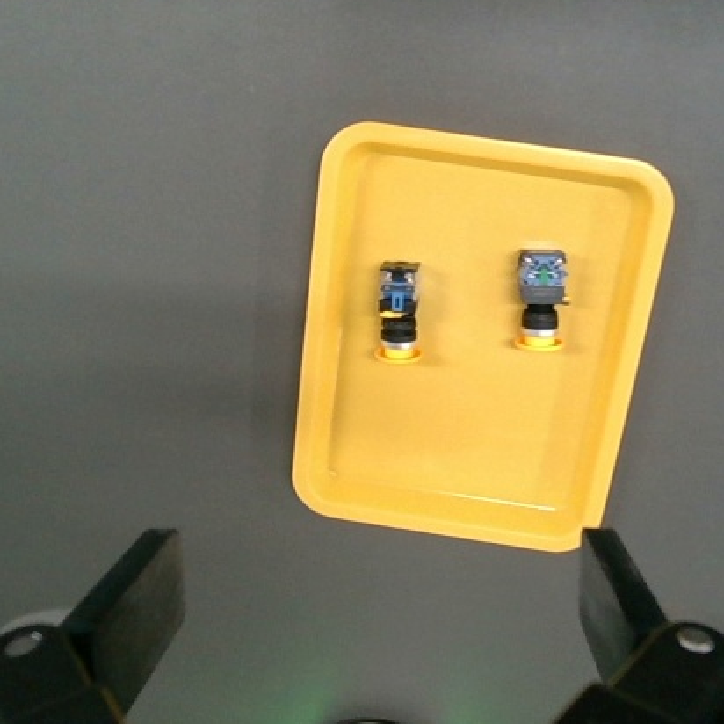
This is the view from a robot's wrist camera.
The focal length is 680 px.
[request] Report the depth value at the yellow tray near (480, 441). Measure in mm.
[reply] 591 millimetres.
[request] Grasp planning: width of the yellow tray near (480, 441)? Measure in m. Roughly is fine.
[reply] The yellow tray near (480, 441): about 0.26 metres.
